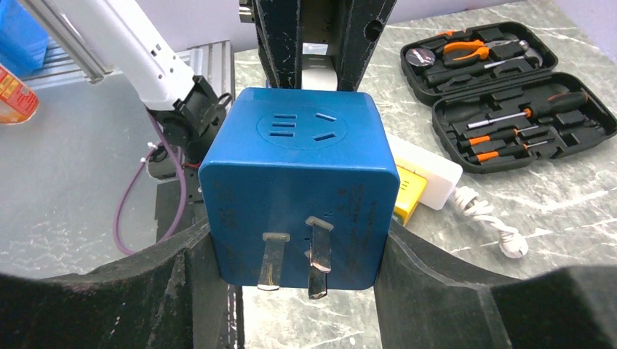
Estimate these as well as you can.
Query: Can you tell how far the tool case is from the camera in cm? Reply in plain English.
Result: About 53.0 centimeters.
Query: Tell me if the blue plastic cube socket would slide into a 4 centimeters opening without touching the sides. True or false?
Result: false
